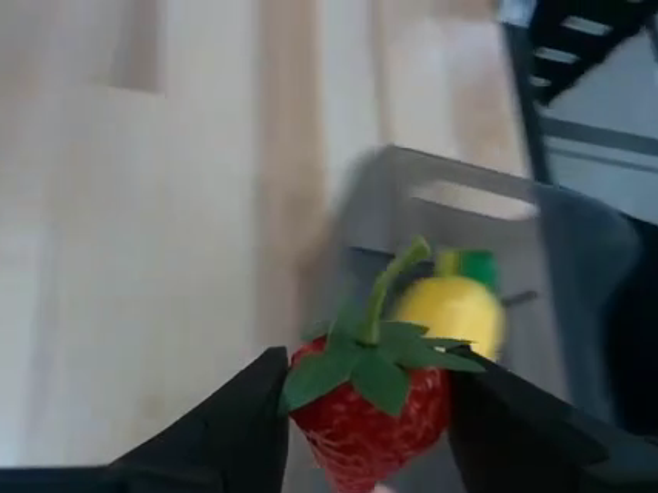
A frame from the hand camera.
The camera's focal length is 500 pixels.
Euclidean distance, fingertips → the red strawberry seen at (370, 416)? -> 2.1 cm
